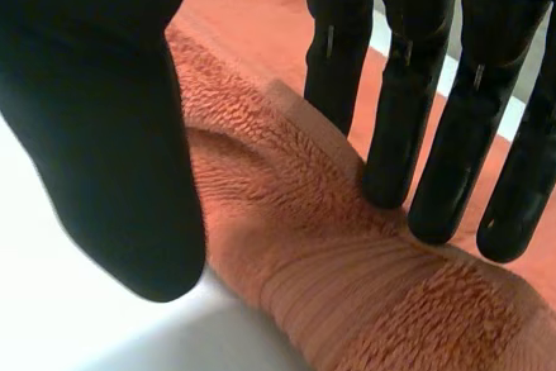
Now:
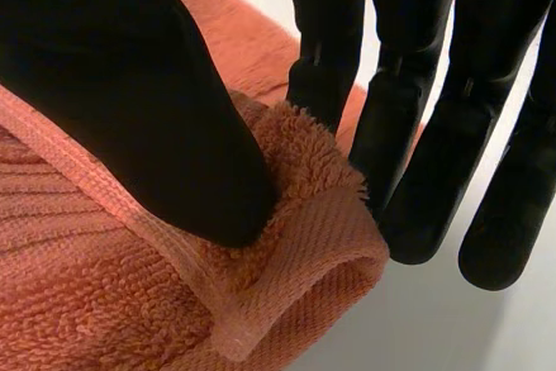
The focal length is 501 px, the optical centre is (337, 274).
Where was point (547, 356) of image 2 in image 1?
out of view
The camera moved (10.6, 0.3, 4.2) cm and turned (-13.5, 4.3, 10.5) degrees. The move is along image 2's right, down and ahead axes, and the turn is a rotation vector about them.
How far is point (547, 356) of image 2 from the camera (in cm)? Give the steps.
In image 1: out of view, so can't triangulate
Depth ≈ 16.8 cm
